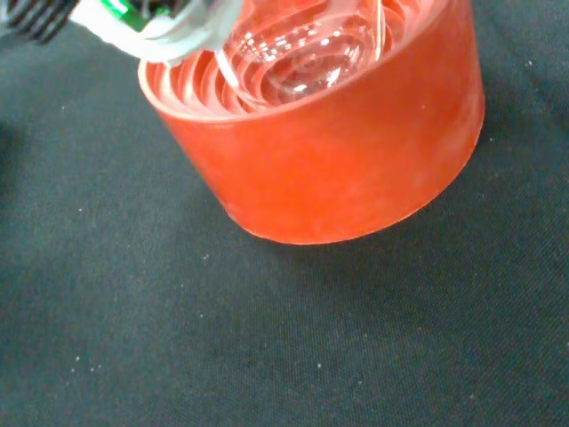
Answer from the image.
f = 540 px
Prompt: please estimate depth for pixel <523, 306>
Response: about 124 mm

Prompt: please estimate depth for pixel <174, 192>
Response: about 199 mm

Prompt: please estimate depth for pixel <290, 295>
Response: about 150 mm

Prompt: please estimate depth for pixel <112, 197>
Response: about 212 mm

Prompt: please estimate depth for pixel <344, 413>
Response: about 124 mm

